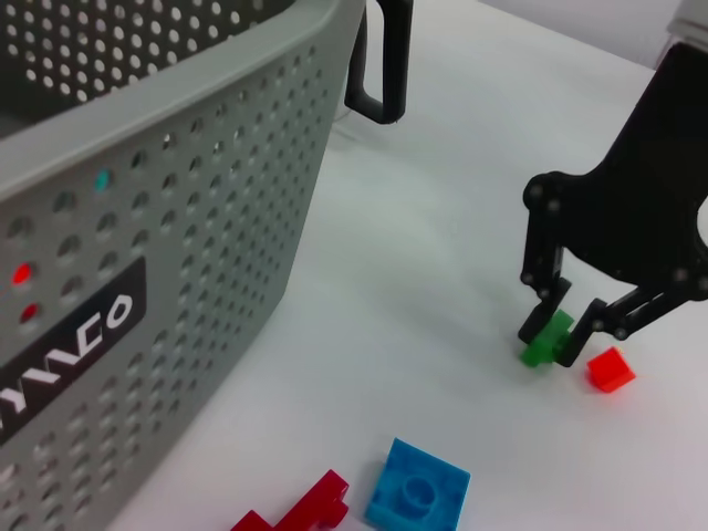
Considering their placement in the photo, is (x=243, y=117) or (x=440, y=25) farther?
(x=440, y=25)

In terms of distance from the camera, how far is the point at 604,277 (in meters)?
0.399

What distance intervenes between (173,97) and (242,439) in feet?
0.541

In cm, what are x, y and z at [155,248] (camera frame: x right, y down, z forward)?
(-4.5, -0.5, 15.8)

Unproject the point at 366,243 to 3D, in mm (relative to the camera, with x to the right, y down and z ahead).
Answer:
(11, -14, 370)

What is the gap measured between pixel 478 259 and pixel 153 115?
11.29 inches

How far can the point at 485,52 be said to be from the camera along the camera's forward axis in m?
0.631

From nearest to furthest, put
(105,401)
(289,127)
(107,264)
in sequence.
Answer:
(107,264) < (105,401) < (289,127)

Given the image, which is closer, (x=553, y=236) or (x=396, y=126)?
(x=553, y=236)

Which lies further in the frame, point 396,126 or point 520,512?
point 396,126

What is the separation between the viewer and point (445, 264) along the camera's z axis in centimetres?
37.1

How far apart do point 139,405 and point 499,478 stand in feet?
0.503

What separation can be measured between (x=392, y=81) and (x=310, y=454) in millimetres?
245

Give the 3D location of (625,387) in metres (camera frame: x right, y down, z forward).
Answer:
(0.136, 0.058, 0.332)

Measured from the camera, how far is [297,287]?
33.0 centimetres

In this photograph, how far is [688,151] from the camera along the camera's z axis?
23.0cm

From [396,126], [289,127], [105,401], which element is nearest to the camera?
[105,401]

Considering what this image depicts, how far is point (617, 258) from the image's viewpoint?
0.266 metres

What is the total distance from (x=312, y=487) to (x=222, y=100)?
0.140 m

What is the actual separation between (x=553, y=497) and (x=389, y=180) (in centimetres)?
21.8

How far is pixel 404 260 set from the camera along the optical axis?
0.366 meters

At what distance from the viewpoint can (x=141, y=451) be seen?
207 millimetres

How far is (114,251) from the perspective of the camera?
0.142m
